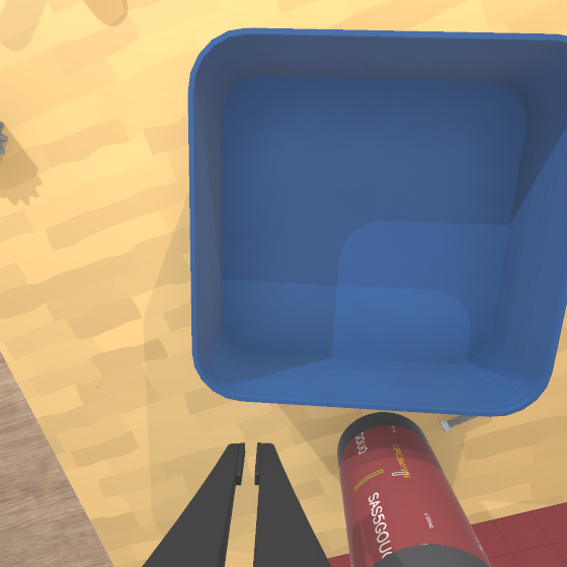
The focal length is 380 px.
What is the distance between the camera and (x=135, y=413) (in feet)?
0.833

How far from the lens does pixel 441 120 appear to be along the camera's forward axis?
202 millimetres

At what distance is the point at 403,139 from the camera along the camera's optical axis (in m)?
0.205

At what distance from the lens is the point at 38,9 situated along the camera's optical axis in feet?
0.668

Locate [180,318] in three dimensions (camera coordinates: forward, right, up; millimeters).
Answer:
(237, -64, -22)

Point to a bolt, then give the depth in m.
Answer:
(455, 422), 0.237 m

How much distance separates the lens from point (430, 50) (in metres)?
0.159

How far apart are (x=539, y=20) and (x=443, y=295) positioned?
0.146 meters

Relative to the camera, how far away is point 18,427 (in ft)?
3.612

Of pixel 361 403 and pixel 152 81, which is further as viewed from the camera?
pixel 152 81

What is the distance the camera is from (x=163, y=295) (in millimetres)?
235

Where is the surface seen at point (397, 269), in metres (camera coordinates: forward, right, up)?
(0.221, 0.066, 0.008)

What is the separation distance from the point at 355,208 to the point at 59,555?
1.518m

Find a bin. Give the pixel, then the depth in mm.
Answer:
(379, 218), 215 mm

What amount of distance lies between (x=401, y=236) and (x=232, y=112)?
0.115 meters

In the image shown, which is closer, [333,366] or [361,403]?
[361,403]

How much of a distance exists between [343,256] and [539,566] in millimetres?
551

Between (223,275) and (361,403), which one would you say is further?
(223,275)

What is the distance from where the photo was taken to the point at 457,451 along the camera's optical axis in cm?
24.7
